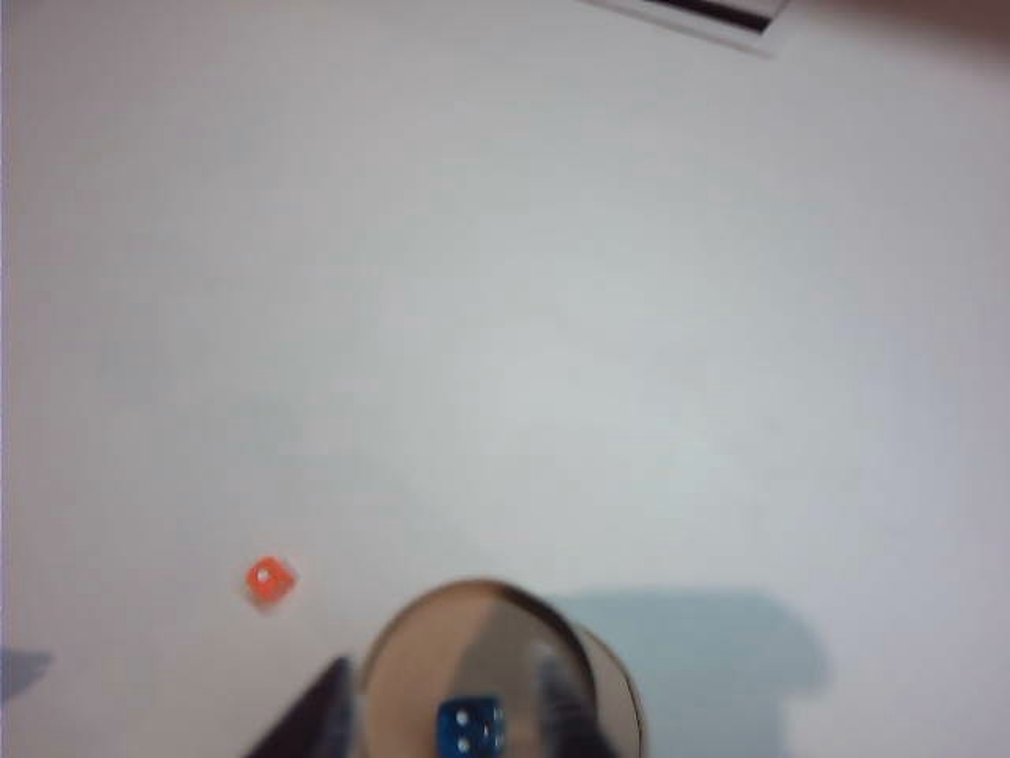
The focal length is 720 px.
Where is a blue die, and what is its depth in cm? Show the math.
Position in the image: (471, 722)
Edges: (436, 727), (504, 727)
Size in pixels = 504 − 436 = 68 px
True size ≈ 1.4 cm
Distance = focal length × true size ÷ size in pixels = 720 × 1.4 ÷ 68 = 14.8 cm
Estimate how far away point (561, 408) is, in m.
0.285
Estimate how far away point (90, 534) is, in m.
0.283
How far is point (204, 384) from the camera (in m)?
0.312
